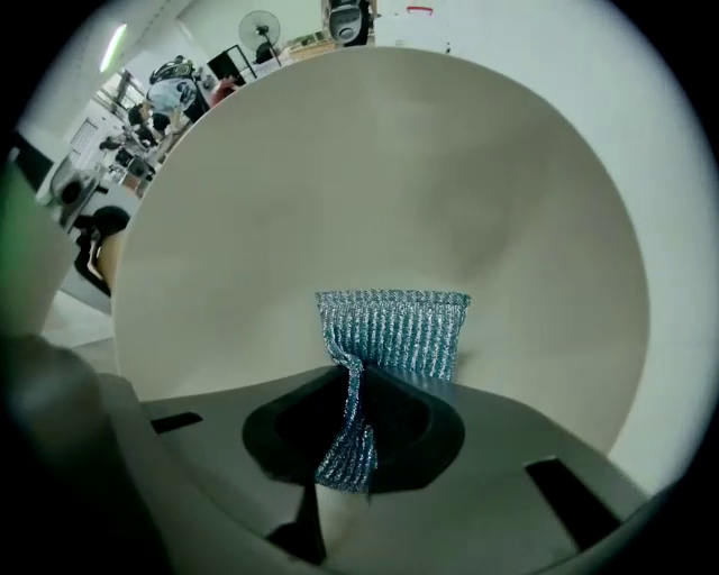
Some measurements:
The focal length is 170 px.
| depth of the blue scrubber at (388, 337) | 4 inches |
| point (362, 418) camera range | 4 inches |
